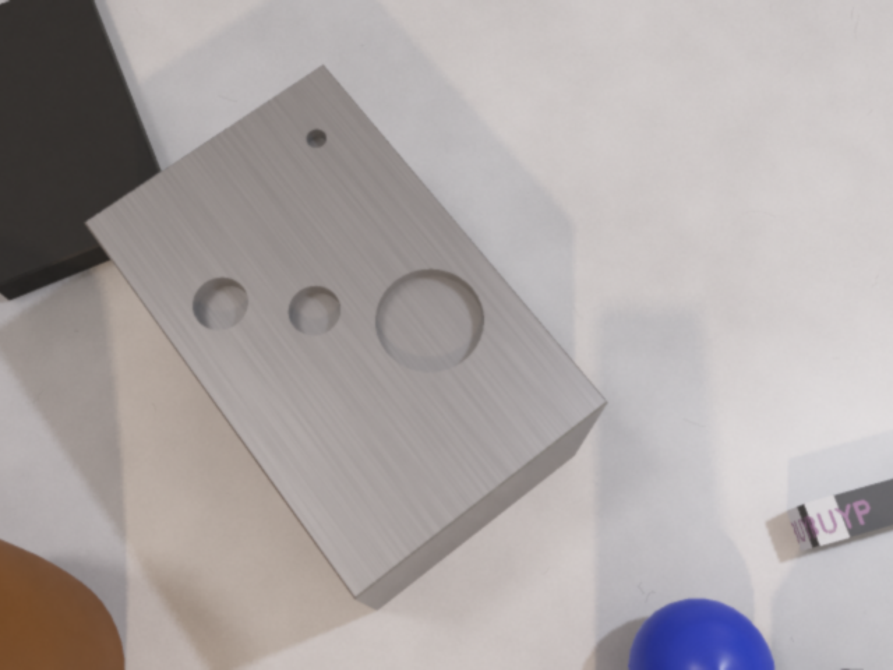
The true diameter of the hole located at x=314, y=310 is 13 mm.
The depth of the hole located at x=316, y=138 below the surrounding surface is 5 mm.
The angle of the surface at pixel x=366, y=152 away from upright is 90°.
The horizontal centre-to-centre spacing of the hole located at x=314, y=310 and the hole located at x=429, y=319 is 30 mm.
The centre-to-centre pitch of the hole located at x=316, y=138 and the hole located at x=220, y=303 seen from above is 52 mm.
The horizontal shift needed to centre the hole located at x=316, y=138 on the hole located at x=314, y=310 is 49 mm.
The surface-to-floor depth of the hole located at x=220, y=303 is 6 mm.
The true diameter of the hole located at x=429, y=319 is 28 mm.
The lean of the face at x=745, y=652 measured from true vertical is 60°.
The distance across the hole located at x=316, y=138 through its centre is 6 mm.
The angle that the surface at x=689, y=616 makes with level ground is 52°.
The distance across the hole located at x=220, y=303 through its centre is 14 mm.
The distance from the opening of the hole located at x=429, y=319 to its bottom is 5 mm.
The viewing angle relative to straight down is 17°.
